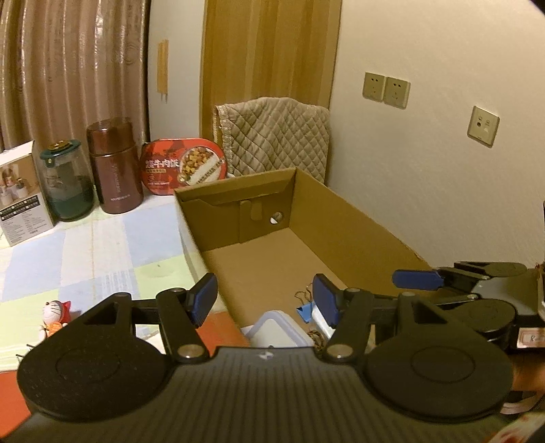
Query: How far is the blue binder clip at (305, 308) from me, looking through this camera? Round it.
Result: Around 13 inches.
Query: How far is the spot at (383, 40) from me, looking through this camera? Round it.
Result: Around 24 inches.
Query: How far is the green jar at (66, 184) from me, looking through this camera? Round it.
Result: Around 16 inches.
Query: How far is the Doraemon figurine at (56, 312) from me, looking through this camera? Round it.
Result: Around 9 inches.
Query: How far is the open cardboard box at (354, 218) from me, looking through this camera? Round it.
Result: Around 13 inches.
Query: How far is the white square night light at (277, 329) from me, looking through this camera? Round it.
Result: Around 10 inches.
